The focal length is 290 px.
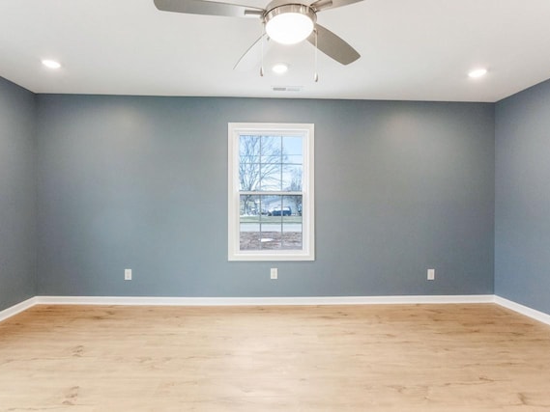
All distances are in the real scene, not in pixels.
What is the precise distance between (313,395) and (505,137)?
3638 mm

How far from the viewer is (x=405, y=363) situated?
7.42ft

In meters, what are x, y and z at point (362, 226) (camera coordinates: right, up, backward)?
(1.06, -0.25, -3.60)

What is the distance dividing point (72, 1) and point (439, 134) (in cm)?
381

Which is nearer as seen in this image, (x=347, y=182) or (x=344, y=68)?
(x=344, y=68)

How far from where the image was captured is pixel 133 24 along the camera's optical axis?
203cm

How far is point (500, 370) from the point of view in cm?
219

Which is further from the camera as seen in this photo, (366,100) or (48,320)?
(366,100)

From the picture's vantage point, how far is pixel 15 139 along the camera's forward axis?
3.05 meters

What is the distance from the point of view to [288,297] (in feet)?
11.5

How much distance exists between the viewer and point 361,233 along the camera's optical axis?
360 cm

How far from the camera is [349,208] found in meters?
3.59

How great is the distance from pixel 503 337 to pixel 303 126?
2862mm

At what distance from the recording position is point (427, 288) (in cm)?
366

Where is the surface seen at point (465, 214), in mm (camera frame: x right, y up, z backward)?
(2327, -107, -3697)

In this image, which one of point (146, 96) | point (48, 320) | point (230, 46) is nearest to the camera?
point (230, 46)

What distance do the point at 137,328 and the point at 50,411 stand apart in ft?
3.62

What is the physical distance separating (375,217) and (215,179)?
1.99 metres

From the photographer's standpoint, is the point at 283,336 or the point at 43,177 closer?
the point at 283,336

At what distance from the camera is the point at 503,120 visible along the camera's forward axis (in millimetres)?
3624

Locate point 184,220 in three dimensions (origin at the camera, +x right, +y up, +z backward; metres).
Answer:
(-1.08, -0.17, -3.44)

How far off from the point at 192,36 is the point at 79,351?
8.70 ft

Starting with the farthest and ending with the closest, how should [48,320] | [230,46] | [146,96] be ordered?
[146,96] > [48,320] > [230,46]
